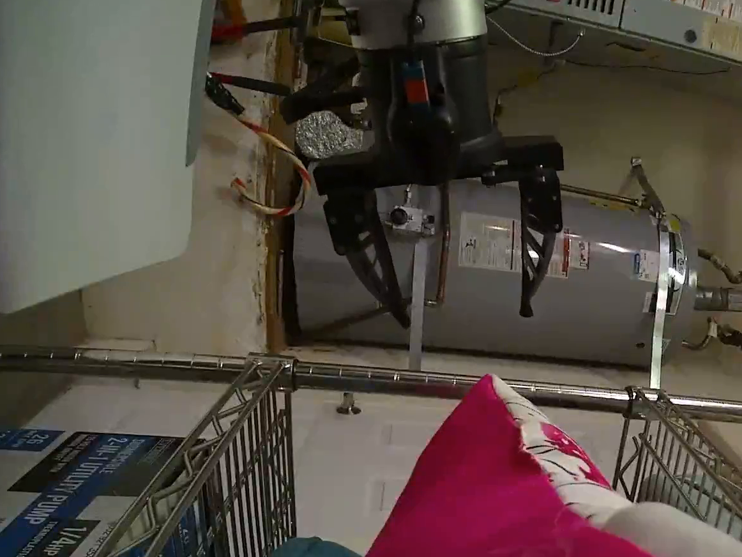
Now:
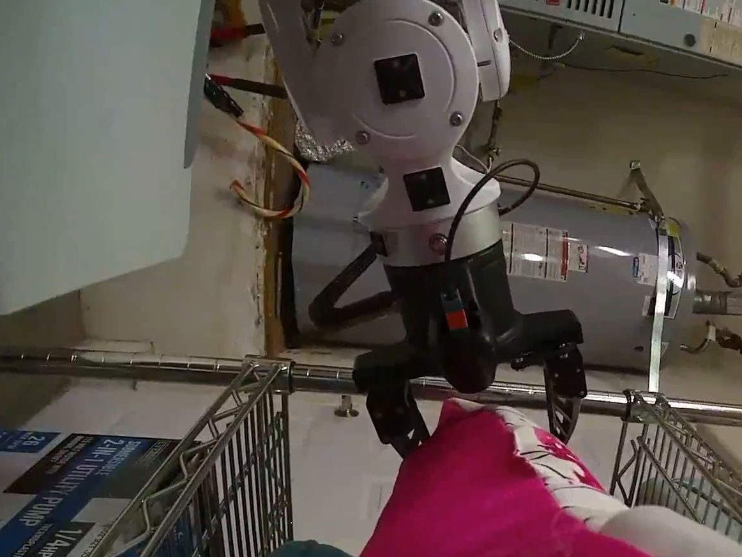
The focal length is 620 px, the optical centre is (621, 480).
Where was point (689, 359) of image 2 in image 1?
[690, 356]
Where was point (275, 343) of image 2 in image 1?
[277, 341]
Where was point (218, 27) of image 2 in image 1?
[219, 25]
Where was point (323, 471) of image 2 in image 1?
[325, 468]
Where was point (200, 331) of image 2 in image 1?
[202, 329]
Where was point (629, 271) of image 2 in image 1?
[630, 267]
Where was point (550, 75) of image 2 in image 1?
[552, 71]
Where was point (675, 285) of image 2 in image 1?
[676, 282]
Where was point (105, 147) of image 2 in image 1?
[107, 146]
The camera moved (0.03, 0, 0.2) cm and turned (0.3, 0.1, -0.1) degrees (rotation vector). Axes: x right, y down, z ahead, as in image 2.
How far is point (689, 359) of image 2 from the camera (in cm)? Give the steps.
Same point in image 1: (690, 356)
Lens distortion: small
Without the rotation = (690, 356) rotated by (-0.3, -0.1, 0.1) degrees = (689, 360)
Disparity in y = 360 - 359 = 1 px, too small to triangulate
Depth by eye: about 289.5 cm
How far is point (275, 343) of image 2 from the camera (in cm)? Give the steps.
Same point in image 1: (277, 341)
Lens distortion: too large to triangulate
Depth by eye: about 194.0 cm
